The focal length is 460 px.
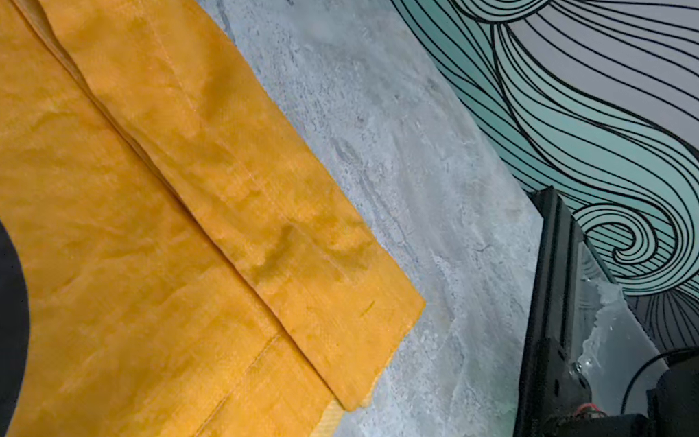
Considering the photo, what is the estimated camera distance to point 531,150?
0.537 m

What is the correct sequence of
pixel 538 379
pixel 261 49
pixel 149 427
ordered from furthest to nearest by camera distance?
pixel 538 379 → pixel 261 49 → pixel 149 427

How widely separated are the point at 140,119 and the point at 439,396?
0.753ft

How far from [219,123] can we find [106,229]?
8.6 centimetres

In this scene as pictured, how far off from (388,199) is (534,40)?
0.267m

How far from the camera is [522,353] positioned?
0.378 m

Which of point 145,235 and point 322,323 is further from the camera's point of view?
point 322,323

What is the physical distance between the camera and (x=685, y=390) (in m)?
0.283

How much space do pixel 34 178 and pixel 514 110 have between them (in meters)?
0.470

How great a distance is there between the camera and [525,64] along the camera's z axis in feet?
1.632

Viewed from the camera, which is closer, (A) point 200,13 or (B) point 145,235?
(B) point 145,235

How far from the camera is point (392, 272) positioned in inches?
11.73

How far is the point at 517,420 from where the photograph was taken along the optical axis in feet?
1.115

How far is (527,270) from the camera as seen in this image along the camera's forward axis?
1.422 ft

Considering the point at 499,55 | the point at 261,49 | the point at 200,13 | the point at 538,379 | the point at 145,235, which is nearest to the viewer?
the point at 145,235

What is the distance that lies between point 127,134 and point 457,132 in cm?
30.8

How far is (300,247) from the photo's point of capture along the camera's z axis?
25.1cm

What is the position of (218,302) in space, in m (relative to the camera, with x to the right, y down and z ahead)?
(-0.060, 0.036, 0.204)

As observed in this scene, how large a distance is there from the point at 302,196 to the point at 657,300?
0.528 m

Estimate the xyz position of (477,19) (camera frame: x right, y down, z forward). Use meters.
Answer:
(0.128, -0.188, 0.493)

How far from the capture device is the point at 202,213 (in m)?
0.216

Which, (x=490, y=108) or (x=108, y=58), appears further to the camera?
(x=490, y=108)

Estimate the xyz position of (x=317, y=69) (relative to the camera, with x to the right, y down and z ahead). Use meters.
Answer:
(-0.023, -0.096, 0.330)
